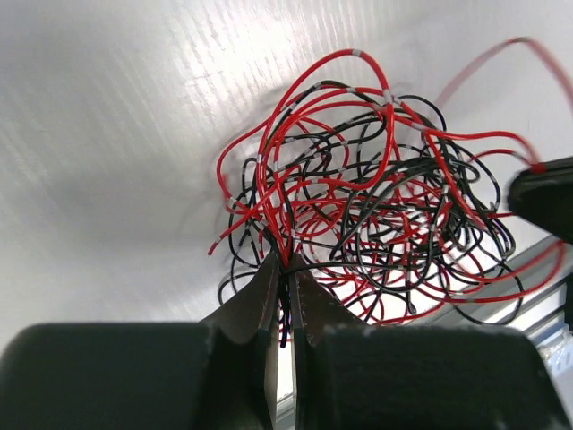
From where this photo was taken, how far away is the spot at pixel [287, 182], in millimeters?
145 millimeters
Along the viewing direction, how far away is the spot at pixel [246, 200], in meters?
0.146 meters
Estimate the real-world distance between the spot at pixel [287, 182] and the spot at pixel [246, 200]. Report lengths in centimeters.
1.9 centimeters
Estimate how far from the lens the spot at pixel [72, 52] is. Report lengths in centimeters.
10.9 centimeters
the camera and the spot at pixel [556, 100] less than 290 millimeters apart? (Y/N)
Y
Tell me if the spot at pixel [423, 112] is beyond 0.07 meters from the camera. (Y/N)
Y
